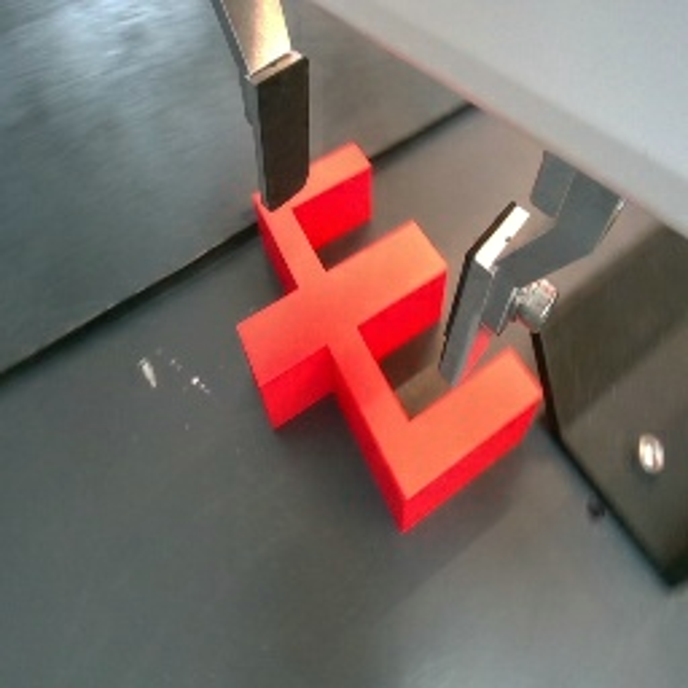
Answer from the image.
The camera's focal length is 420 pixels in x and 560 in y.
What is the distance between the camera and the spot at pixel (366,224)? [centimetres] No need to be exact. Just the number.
27
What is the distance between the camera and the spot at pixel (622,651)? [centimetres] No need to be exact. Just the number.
15
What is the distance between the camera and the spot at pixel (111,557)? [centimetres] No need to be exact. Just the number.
18
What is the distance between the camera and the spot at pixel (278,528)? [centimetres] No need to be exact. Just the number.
18
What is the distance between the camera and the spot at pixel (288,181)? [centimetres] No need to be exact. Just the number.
16
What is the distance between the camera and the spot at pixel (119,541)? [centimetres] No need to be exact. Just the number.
19
